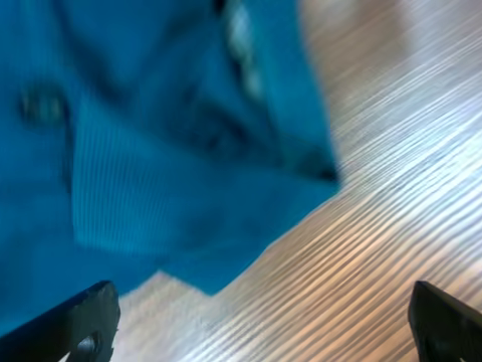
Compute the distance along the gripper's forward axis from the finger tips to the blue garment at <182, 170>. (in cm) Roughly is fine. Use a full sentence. Looking down the gripper's axis, the fingertips are behind the blue garment at <182, 170> by 10 centimetres.
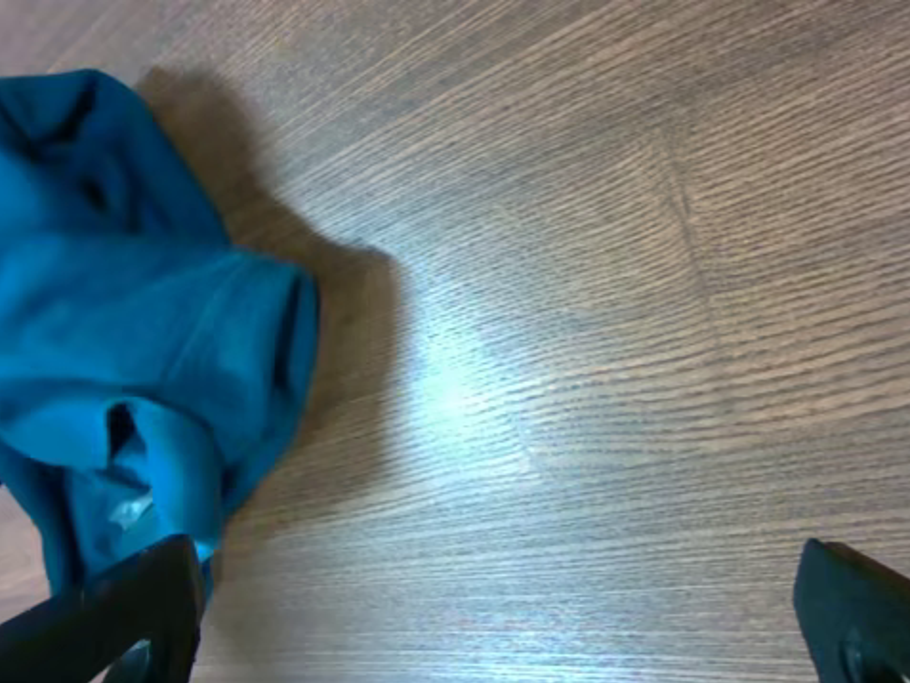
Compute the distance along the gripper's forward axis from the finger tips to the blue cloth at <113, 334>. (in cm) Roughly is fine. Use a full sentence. Looking down the gripper's axis, the fingertips are behind the blue cloth at <113, 334> by 14 centimetres.
